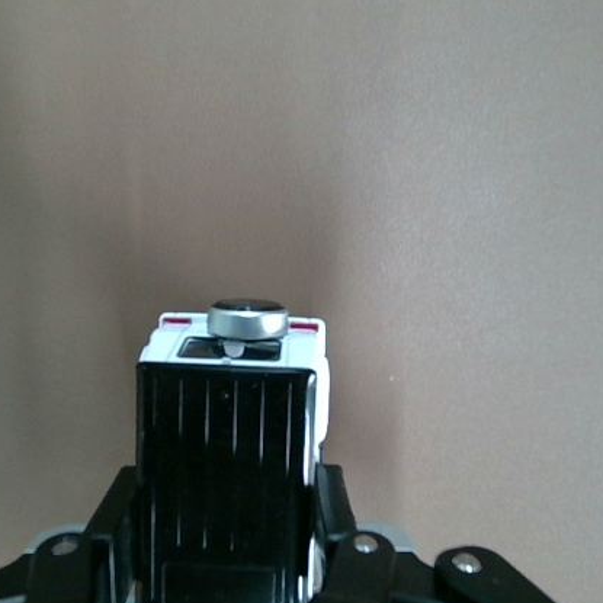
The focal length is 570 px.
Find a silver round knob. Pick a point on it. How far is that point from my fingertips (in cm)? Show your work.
Where the fingertips would meet: pixel (229, 495), depth ≈ 16.4 cm
Silver round knob: pixel (239, 318), depth ≈ 13.3 cm
Ahead = object depth - fingertip depth = 13.3 - 16.4 = -3.1 cm
Right of the fingertips ≈ 0.4 cm
Down from the fingertips ≈ -5.4 cm
Total distance = √(ahead² + right² + down²) = √((-3.1)² + 0.4² + (-5.4)²) = 6.2 cm
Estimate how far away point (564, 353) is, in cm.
17.5
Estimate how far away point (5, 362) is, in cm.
19.2
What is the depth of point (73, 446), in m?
0.19
